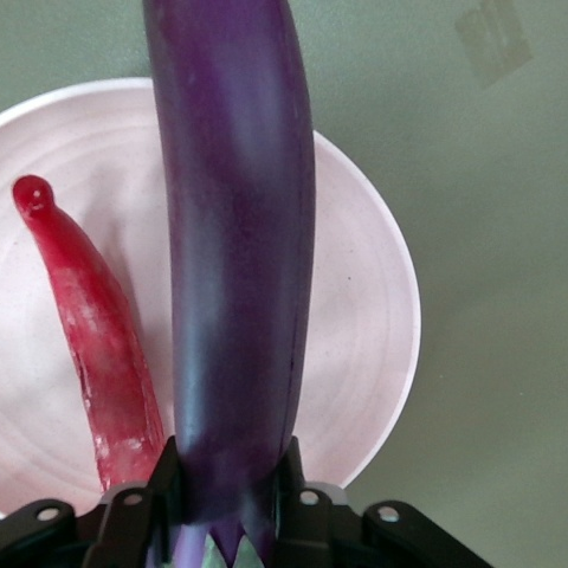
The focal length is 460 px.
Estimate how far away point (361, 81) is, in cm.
17.3
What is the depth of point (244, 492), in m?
0.128
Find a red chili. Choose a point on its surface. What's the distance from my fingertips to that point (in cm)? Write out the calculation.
Where the fingertips would meet: pixel (231, 462), depth ≈ 16.4 cm
Red chili: pixel (92, 302), depth ≈ 15.5 cm
Forward = object depth − fingertip depth = 15.5 − 16.4 = -0.9 cm
Right of the fingertips ≈ -4.7 cm
Down from the fingertips ≈ -5.8 cm
Straight-line distance = √(forward² + right² + down²) = √((-0.9)² + (-4.7)² + (-5.8)²) = 7.5 cm
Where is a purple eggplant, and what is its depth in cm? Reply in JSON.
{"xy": [231, 95], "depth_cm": 9.6}
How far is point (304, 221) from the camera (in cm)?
11.2
